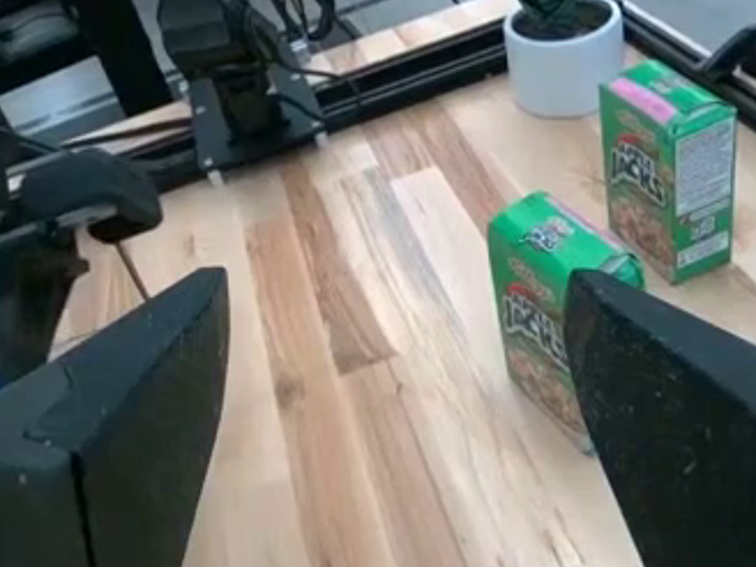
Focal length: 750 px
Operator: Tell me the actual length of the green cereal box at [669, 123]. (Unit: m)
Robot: 0.135 metres
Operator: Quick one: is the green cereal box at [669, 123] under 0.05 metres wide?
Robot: nope
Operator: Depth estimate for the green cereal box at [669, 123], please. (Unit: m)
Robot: 0.416 metres
